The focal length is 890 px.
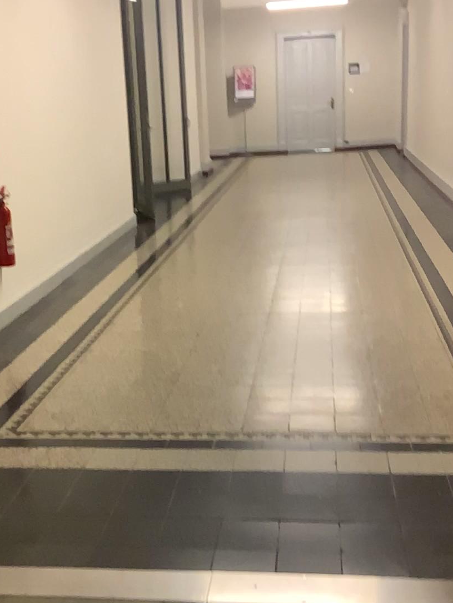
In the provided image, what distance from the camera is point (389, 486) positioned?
341 cm

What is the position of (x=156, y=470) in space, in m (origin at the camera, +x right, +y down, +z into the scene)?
(-0.29, 0.69, 3.64)

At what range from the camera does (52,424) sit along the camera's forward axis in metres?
4.15

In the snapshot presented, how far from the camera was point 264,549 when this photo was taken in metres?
2.96

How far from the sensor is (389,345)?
16.6 ft

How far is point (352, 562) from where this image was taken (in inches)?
113

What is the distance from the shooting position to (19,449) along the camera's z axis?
387 cm

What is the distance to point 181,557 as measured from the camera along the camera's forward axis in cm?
291

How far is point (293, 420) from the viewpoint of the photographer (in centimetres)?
412

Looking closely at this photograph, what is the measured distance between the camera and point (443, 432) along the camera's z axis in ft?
12.8
